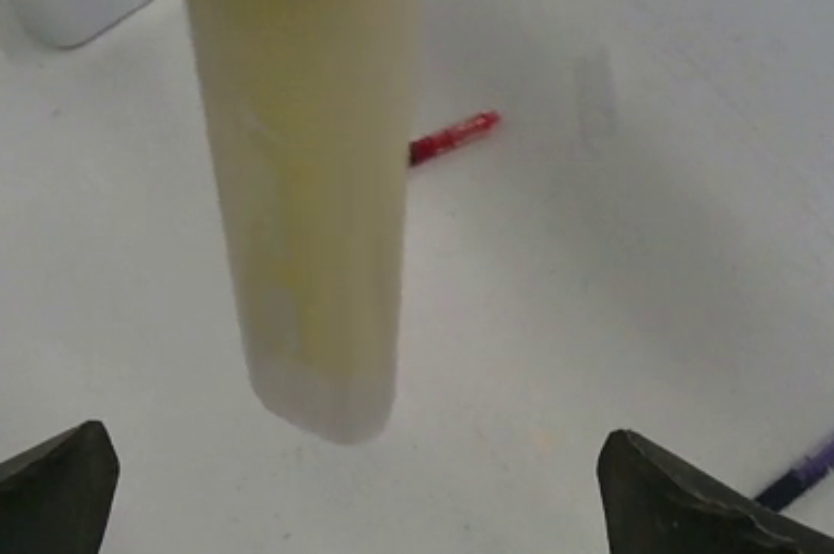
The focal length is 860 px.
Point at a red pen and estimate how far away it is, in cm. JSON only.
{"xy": [474, 127], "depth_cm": 37.9}
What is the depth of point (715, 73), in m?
0.370
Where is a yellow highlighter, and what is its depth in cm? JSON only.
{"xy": [306, 33], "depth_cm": 7.5}
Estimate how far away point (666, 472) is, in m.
0.121
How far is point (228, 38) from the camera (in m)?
0.079
